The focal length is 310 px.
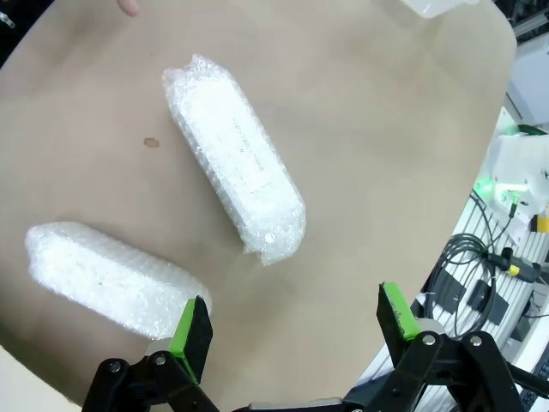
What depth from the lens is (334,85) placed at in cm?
32.9

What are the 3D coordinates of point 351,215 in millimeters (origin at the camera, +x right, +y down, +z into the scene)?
(86, 7, 338)

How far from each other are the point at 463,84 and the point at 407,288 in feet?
0.994

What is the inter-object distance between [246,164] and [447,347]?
186 mm

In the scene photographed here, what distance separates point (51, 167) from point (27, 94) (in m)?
0.100

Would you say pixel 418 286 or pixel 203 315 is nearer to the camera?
pixel 203 315

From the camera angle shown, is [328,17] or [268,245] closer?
[268,245]

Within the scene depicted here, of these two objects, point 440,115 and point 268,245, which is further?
point 440,115

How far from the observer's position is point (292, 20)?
0.317 meters

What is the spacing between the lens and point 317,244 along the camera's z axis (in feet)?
1.086

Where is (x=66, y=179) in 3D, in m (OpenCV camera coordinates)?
(-0.219, -0.031, 0.275)

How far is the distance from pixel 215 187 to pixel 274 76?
151mm

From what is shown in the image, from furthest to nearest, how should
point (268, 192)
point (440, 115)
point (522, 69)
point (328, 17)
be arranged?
point (522, 69) > point (440, 115) > point (328, 17) > point (268, 192)

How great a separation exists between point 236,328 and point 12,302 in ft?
0.907

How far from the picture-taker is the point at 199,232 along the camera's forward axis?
30.6 centimetres

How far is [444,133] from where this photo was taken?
1.189 ft

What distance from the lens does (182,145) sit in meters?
0.300

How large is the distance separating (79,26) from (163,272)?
30.1 cm

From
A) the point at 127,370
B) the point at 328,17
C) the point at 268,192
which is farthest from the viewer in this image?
the point at 328,17

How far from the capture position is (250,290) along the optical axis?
0.318m

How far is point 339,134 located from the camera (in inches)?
13.06

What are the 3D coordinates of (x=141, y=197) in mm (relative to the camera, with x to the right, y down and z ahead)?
(-133, -12, 293)

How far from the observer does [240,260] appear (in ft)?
1.034
